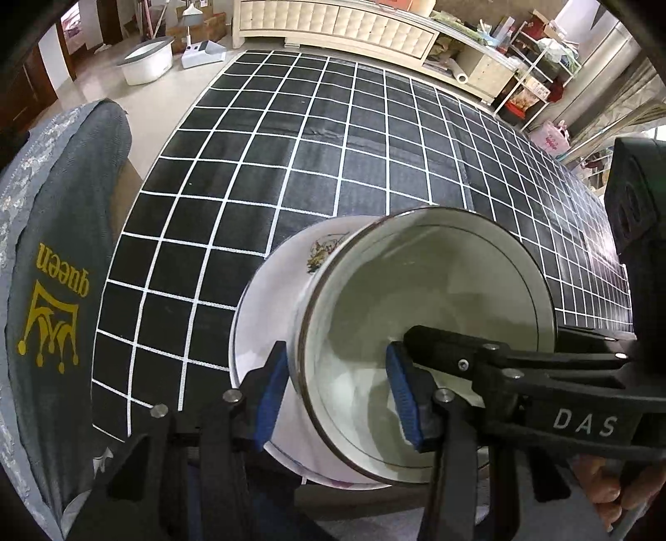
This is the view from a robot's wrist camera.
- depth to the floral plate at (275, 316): 14.6 cm.
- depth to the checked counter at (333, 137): 25.2 cm.
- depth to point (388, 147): 26.5 cm.
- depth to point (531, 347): 9.1 cm.
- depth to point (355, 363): 10.7 cm.
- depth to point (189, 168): 20.6 cm.
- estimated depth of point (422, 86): 34.3 cm.
